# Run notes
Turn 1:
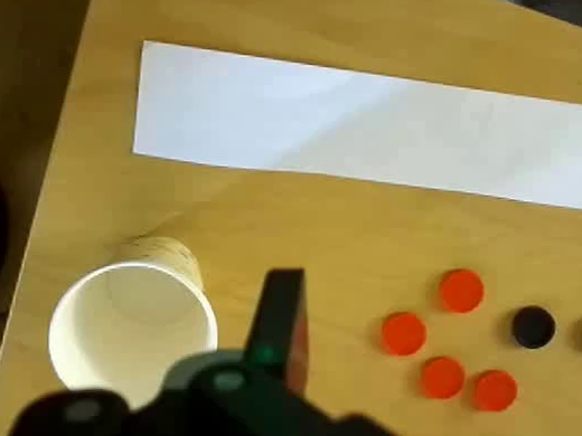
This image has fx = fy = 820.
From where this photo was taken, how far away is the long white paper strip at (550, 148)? Depth: 56.2 centimeters.
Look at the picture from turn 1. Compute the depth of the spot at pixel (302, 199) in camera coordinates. The spot at pixel (302, 199) sits about 56.8 centimeters away.
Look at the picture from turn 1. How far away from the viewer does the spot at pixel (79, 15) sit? Estimated at 128.9 centimeters.
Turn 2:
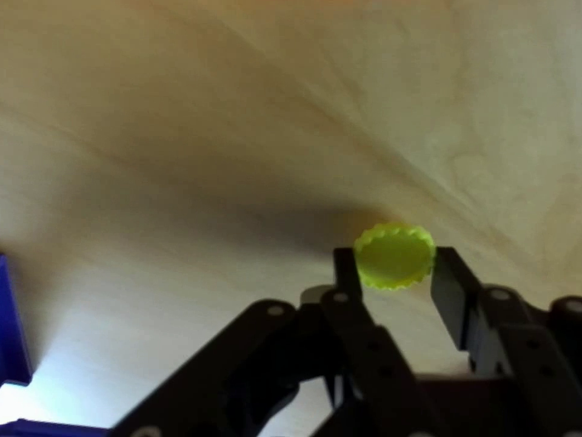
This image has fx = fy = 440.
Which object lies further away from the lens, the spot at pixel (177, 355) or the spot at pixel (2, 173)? That would be the spot at pixel (177, 355).
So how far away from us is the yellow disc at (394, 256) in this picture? I'd say 15.7 centimeters.
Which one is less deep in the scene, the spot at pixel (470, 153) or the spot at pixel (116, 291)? the spot at pixel (470, 153)
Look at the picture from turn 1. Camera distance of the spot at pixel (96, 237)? About 57.1 centimeters.
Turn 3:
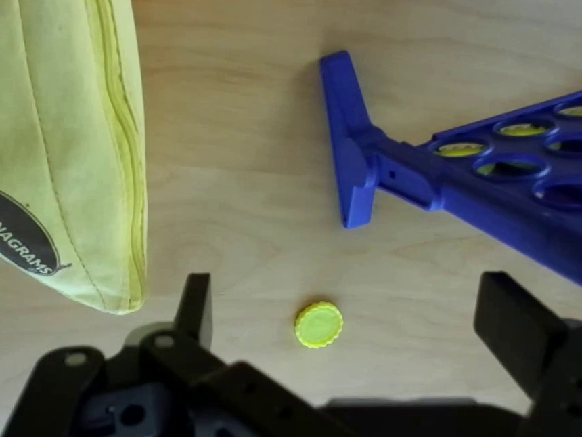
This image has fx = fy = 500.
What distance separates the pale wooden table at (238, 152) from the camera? Roughly 26.3 centimeters from the viewpoint.
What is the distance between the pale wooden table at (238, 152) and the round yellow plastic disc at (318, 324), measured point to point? Just about 12.5 centimeters.
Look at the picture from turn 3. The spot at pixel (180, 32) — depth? That's 23.3 centimeters.
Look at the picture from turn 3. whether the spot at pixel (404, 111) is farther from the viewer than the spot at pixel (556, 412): Yes
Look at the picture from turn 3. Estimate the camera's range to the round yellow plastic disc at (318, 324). Approximately 31.8 centimeters.
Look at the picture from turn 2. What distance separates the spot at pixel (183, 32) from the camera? Somewhere near 12.5 centimeters.
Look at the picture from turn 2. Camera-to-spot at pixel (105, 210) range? The spot at pixel (105, 210) sits about 17.0 centimeters away.
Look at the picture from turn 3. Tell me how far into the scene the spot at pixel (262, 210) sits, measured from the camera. Estimated at 28.1 centimeters.
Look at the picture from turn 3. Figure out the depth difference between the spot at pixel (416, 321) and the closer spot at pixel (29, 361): The spot at pixel (416, 321) sits 9.0 centimeters further back.
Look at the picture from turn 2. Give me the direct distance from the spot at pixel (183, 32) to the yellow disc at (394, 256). Estimated: 9.9 centimeters.
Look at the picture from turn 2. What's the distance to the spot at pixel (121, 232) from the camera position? The depth is 17.6 centimeters.
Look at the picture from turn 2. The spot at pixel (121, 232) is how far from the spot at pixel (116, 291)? Close to 3.8 centimeters.
